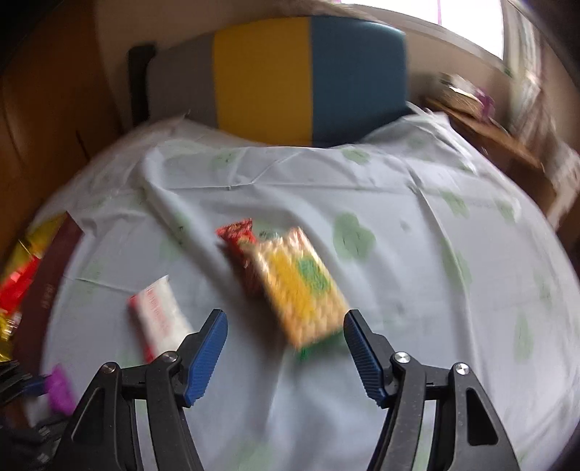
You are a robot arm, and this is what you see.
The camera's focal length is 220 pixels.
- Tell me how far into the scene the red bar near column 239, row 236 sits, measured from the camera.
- 20.3 centimeters.
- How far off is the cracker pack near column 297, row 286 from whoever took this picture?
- 15.6 centimeters.
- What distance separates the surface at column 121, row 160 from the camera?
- 38.8 centimeters.
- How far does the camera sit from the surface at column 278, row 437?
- 10.8 centimeters.
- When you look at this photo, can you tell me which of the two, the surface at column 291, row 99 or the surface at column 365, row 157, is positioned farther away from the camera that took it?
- The surface at column 291, row 99.
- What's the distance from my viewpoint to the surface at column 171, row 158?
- 36.8 centimeters.
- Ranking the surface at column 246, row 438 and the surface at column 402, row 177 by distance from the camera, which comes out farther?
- The surface at column 402, row 177.
